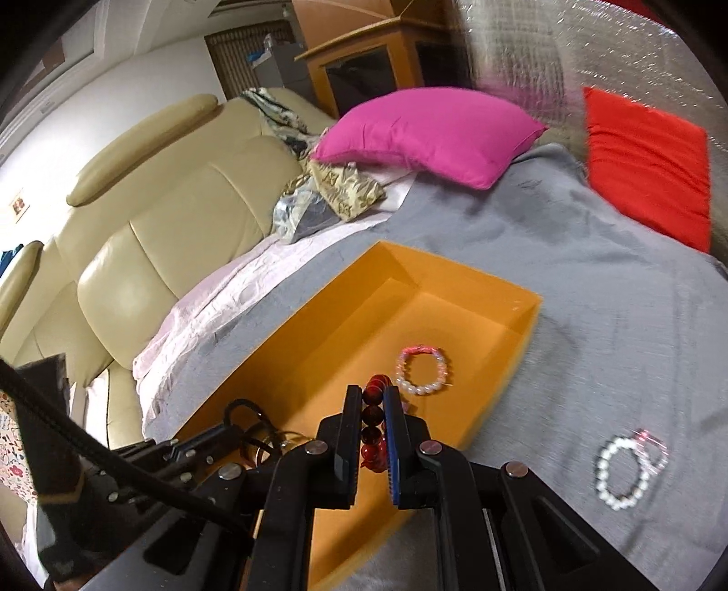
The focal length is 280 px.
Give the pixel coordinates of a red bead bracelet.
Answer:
(374,418)

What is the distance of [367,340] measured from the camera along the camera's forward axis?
0.31 meters

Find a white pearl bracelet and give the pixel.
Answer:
(625, 470)

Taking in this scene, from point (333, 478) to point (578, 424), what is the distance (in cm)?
23.3

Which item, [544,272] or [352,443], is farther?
[544,272]

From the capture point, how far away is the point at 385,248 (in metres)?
0.33

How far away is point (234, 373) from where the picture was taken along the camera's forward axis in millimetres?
249

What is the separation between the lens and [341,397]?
0.879 feet

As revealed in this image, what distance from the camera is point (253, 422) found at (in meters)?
0.27

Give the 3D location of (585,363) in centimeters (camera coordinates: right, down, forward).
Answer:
(21.9, 4.4, 21.7)

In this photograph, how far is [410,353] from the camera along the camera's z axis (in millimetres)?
277

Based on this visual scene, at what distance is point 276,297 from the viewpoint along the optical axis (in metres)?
0.41

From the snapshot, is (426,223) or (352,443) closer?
(352,443)

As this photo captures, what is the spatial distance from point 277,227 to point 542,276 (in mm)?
507

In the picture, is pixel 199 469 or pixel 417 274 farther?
pixel 417 274

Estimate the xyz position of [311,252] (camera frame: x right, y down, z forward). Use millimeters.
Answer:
(-101, -121, 484)

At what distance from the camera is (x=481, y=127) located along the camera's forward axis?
0.34 meters

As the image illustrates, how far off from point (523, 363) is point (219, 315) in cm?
43.8

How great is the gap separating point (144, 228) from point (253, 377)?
48.0cm
